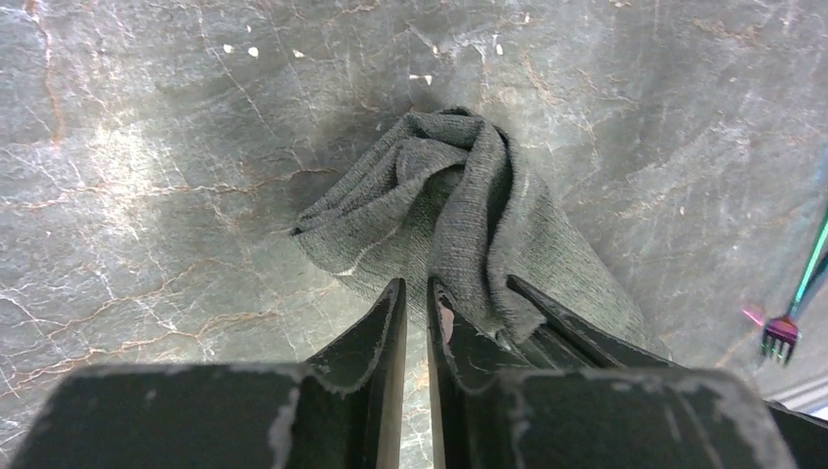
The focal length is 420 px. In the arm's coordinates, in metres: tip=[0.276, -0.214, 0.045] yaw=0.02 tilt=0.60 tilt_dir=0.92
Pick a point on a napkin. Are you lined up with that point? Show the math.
Napkin: at (439, 214)
Going straight down, the gripper lands at: (382, 247)
Gap right in the image: about 0.012 m
Gap up in the image: about 0.024 m
Image right, in the arm's axes = (cos(yaw), sin(yaw)) = (cos(0.02), sin(0.02)) = (1.000, 0.020)
Image up, in the arm's axes = (-sin(yaw), cos(yaw)) = (-0.020, 1.000)
Move = gap right * image right + gap up * image up = 0.012 * (1.000, 0.020) + 0.024 * (-0.020, 1.000) = (0.012, 0.024) m
New position = tip + move = (0.276, -0.214) + (0.012, 0.024) = (0.288, -0.190) m
Length of the move = sqrt(0.012^2 + 0.024^2) = 0.027 m
Lined up (within 0.02 m)? 0.027 >= 0.02, so no
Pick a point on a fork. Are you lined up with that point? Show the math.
Fork: at (781, 337)
Going straight down, the gripper lands at: (382, 247)
Gap right in the image: about 0.352 m
Gap up in the image: about -0.153 m
Image right, in the arm's axes = (cos(yaw), sin(yaw)) = (cos(0.02), sin(0.02)) = (1.000, 0.020)
Image up, in the arm's axes = (-sin(yaw), cos(yaw)) = (-0.020, 1.000)
Move = gap right * image right + gap up * image up = 0.352 * (1.000, 0.020) + (-0.153) * (-0.020, 1.000) = (0.355, -0.146) m
New position = tip + move = (0.276, -0.214) + (0.355, -0.146) = (0.631, -0.360) m
Length of the move = sqrt(0.355^2 + (-0.146)^2) = 0.384 m
Lined up (within 0.02 m)? 0.384 >= 0.02, so no
